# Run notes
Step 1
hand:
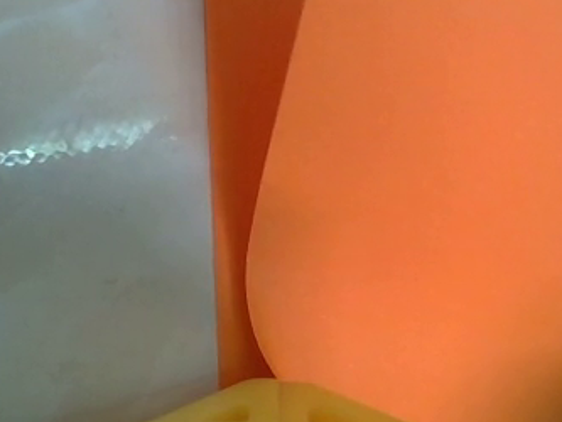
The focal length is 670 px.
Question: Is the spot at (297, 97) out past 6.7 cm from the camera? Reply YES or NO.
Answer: YES.

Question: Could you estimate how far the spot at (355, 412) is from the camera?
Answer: Around 8.2 cm.

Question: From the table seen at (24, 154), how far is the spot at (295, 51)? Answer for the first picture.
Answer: Around 3.8 cm.

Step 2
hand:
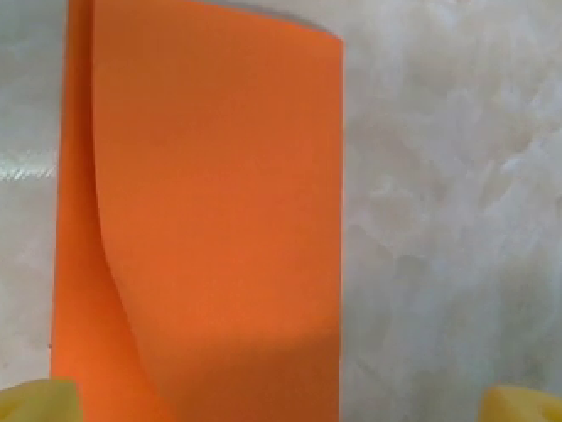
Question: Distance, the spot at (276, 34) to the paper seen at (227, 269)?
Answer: Around 7.2 cm.

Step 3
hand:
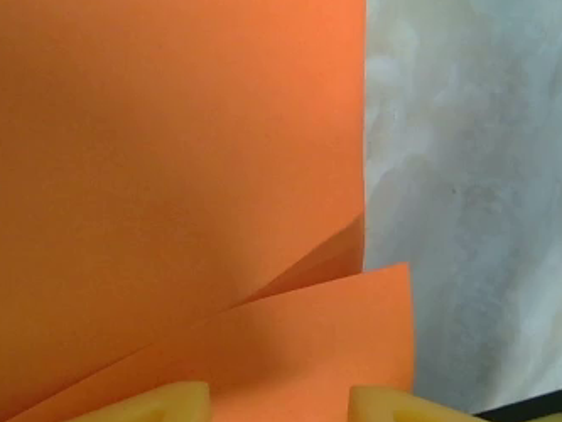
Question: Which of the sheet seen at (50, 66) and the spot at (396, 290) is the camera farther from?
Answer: The spot at (396, 290).

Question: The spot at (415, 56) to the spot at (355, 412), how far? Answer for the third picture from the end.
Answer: Around 4.8 cm.

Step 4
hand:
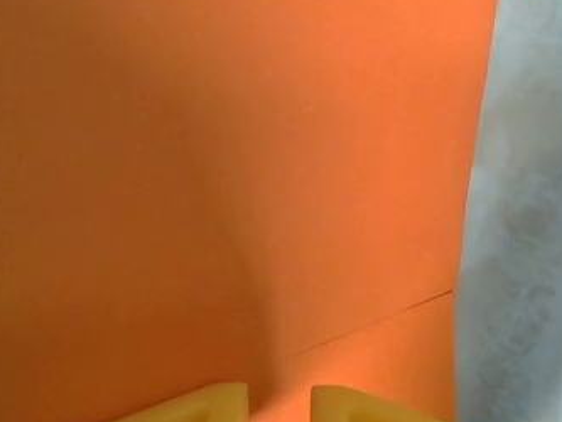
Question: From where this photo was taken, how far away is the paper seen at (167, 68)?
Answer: Around 7.2 cm.

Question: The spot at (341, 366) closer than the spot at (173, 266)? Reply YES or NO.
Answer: NO.

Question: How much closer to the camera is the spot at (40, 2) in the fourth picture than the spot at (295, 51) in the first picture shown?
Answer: 2.9 cm.

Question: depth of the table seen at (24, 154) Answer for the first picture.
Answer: Around 7.3 cm.

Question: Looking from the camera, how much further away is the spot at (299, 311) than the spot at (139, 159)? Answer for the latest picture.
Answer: Around 2.7 cm.

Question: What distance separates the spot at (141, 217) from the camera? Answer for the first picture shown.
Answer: Around 8.2 cm.

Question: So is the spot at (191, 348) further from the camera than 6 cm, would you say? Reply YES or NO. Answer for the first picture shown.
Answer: YES.

